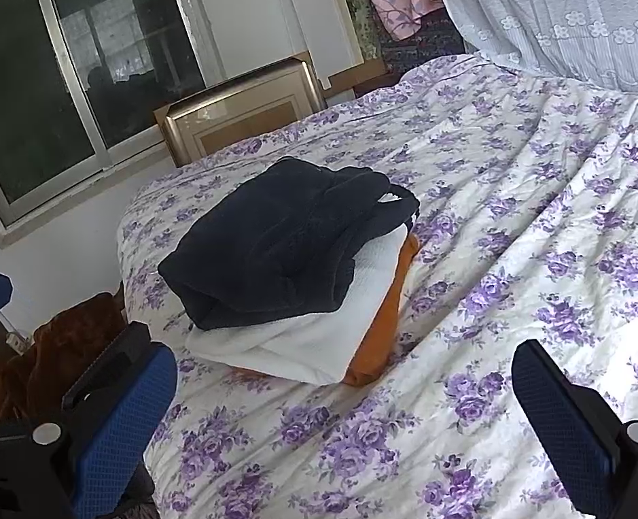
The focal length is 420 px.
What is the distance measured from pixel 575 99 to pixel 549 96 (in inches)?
2.56

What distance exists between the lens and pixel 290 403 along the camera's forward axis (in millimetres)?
345

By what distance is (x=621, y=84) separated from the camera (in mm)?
675

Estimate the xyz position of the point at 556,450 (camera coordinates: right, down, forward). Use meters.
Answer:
(0.054, 0.046, 0.079)

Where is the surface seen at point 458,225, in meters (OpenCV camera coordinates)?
(0.170, -0.040, 0.494)

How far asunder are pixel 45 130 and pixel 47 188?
251mm

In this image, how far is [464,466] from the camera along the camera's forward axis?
0.826ft

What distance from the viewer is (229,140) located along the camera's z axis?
5.393 ft

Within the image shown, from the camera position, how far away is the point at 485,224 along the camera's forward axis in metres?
0.472

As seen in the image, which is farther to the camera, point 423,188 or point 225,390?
point 423,188

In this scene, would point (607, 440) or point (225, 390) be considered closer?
point (607, 440)

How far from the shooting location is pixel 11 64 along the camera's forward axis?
49.37 inches

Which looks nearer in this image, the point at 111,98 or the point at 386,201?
the point at 386,201

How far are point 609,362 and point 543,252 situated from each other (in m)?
0.158

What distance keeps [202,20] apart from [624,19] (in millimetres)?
1497

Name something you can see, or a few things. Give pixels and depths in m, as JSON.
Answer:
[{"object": "dark navy garment", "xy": [289, 245], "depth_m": 0.327}]

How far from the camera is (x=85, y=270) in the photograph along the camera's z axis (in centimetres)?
163.7

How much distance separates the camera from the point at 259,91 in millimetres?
1589
